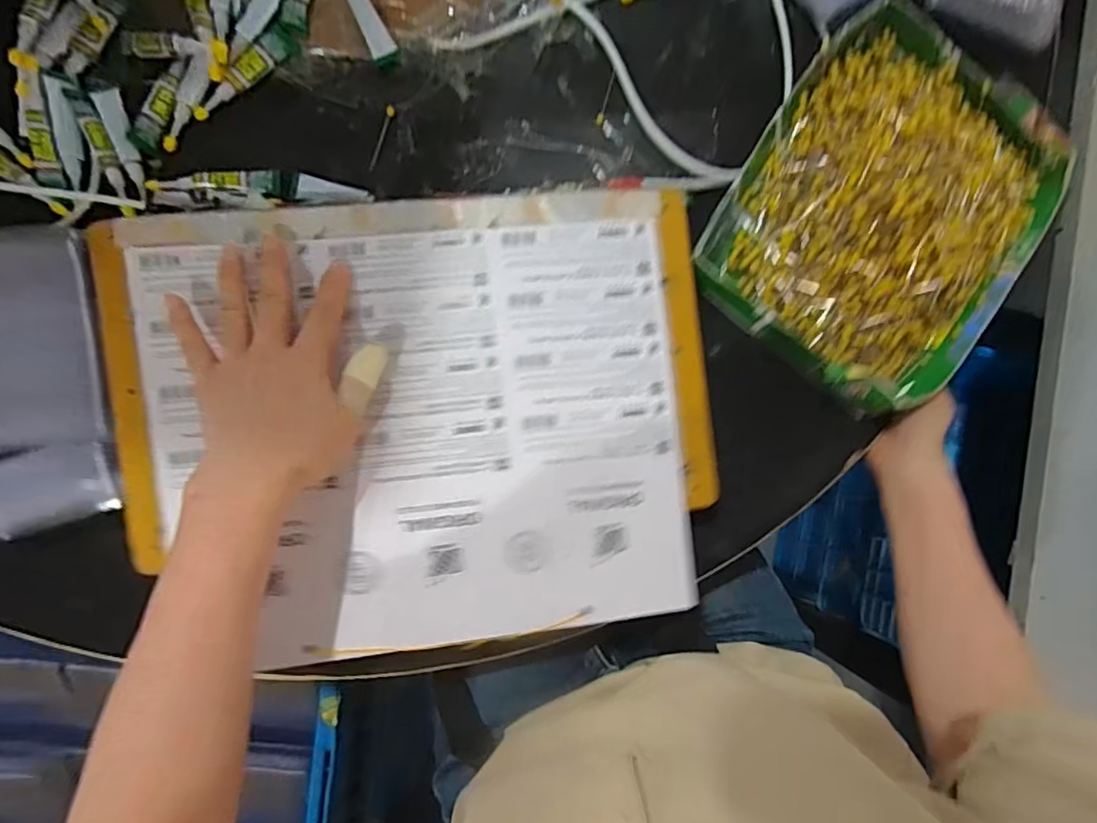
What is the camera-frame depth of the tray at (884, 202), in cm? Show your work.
Edges: (983, 68), (788, 357)
Actual size across the line of sight ≈ 25.1 cm
Apparent size = sqrt((983 - 788)^2 + (357 - 68)^2) = 349 px
Focal length ≈ 600 px
Depth = focal length * actual size / apparent size = 600 * 25.1 / 349 = 43.2 cm
